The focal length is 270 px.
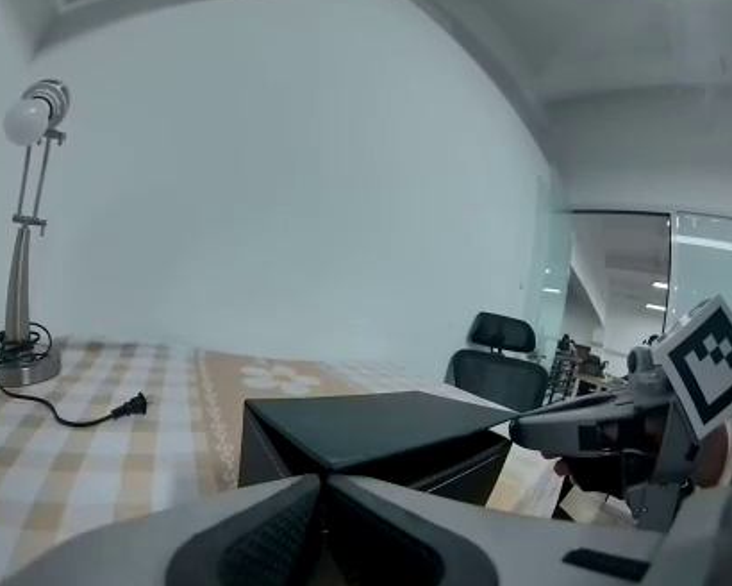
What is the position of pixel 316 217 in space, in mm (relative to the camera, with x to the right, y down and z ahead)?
(-133, -216, 751)

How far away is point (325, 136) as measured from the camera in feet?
2.477

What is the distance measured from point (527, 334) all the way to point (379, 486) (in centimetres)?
148.0

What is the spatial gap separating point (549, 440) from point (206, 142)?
800 mm

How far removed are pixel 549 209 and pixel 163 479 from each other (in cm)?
256.4

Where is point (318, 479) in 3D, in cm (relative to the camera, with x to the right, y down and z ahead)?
(-1.7, 7.3, 8.8)

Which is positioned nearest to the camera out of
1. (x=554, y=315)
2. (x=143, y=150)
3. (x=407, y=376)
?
(x=143, y=150)

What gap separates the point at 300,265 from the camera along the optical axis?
72.8 centimetres

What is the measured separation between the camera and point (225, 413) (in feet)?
1.038

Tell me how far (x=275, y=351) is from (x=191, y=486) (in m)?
0.535

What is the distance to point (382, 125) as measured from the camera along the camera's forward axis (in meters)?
0.890

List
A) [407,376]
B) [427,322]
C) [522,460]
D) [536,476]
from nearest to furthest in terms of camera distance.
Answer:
[536,476] → [522,460] → [407,376] → [427,322]

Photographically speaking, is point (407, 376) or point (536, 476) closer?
point (536, 476)

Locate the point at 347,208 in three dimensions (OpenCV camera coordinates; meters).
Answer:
(-0.052, -0.257, 0.812)

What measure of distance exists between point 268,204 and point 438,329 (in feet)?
2.714

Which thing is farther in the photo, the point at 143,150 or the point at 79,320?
the point at 143,150

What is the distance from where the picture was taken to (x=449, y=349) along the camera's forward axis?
120.7cm

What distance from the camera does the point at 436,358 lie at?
115.6 centimetres

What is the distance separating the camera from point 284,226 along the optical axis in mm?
691

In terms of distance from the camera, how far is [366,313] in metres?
0.883

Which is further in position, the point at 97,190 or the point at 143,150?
the point at 143,150

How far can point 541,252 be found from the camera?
74.55 inches

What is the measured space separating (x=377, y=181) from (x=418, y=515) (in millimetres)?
926
